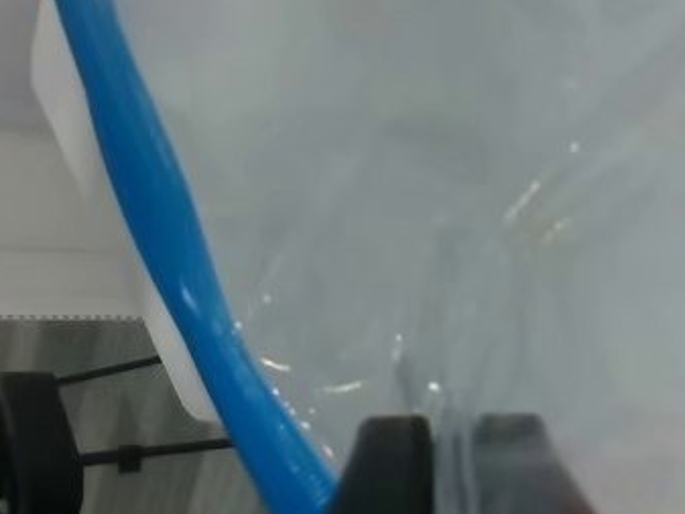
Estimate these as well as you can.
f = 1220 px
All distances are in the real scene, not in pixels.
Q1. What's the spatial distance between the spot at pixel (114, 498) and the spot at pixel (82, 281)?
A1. 175.2 centimeters

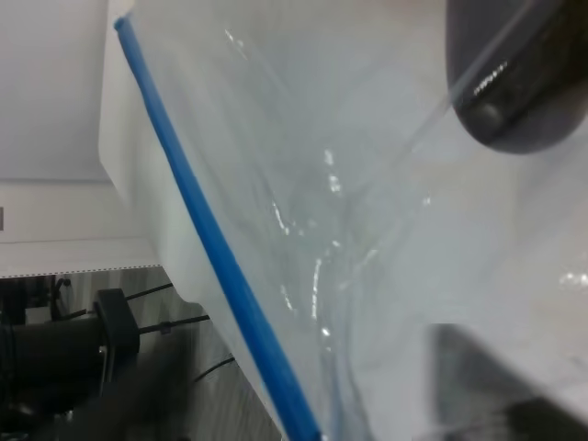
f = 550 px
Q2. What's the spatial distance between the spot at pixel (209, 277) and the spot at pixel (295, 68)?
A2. 21.8 centimeters

